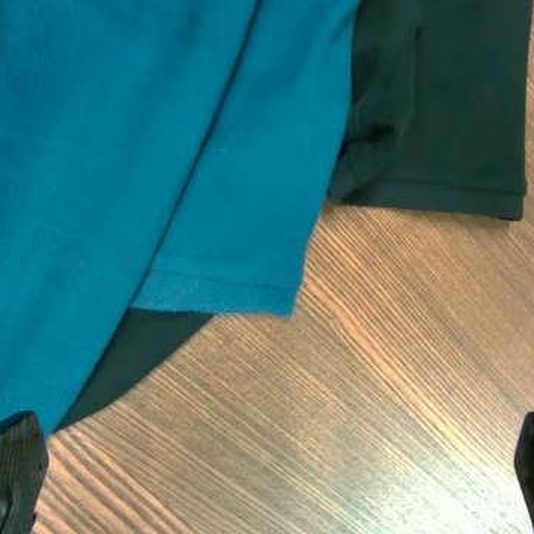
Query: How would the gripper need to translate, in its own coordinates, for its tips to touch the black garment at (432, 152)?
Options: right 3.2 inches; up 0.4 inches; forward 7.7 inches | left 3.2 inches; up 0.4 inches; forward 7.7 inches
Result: right 3.2 inches; up 0.4 inches; forward 7.7 inches
